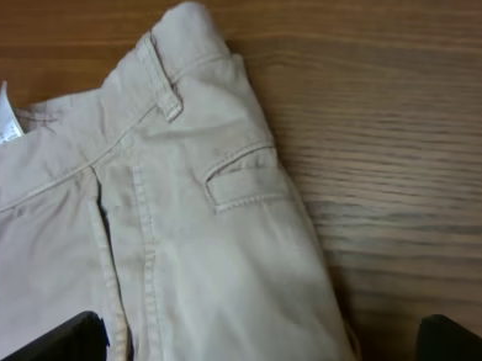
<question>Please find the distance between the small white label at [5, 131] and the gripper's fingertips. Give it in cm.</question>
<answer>approx. 24 cm</answer>
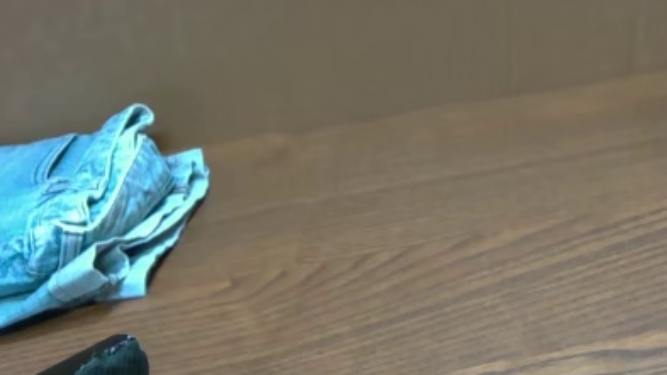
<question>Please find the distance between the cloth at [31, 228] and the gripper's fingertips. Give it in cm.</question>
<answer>approx. 43 cm</answer>
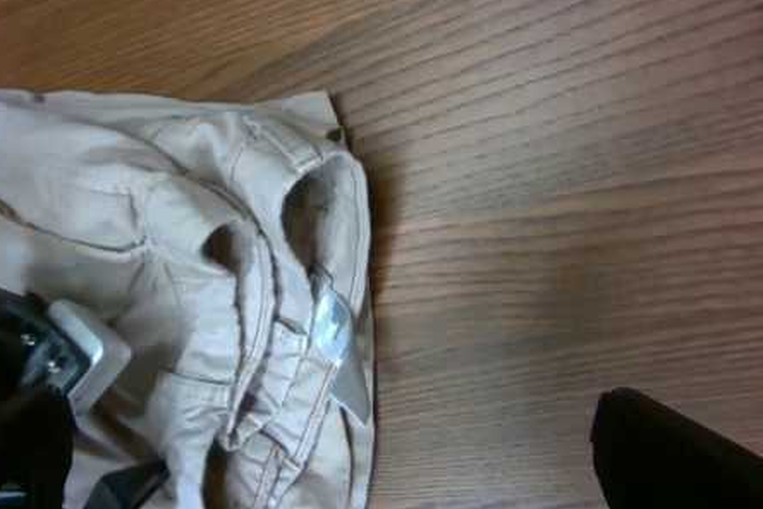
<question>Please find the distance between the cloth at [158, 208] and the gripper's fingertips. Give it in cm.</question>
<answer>approx. 21 cm</answer>
